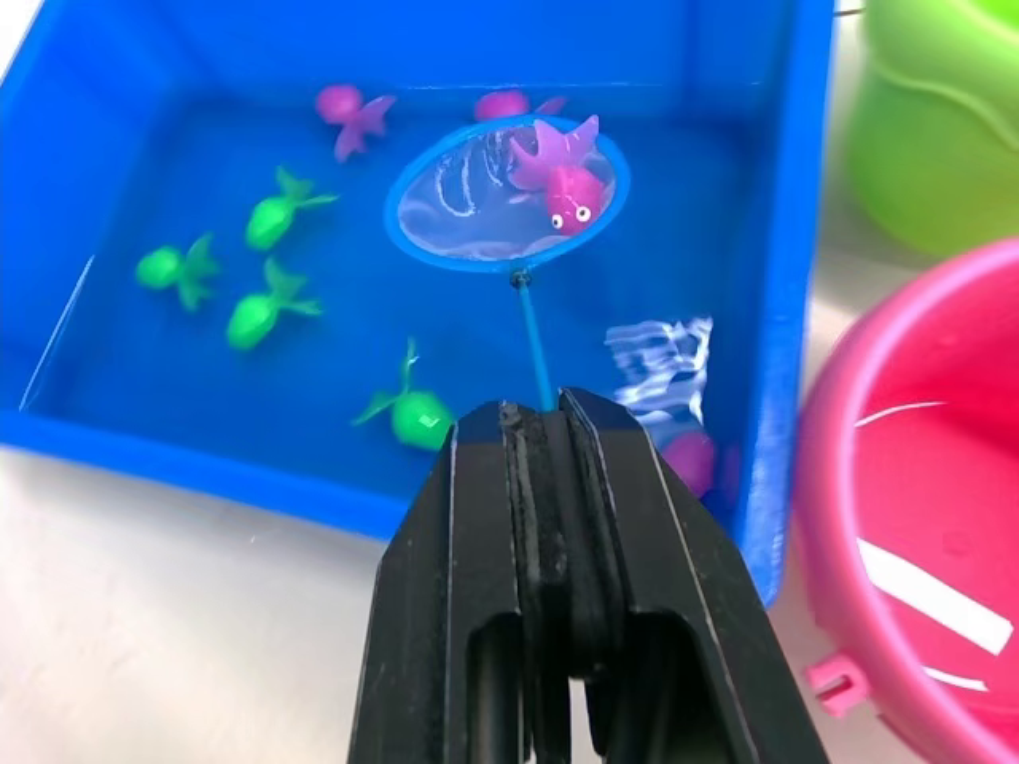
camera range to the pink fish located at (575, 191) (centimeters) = 19
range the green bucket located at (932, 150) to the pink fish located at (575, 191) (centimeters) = 10
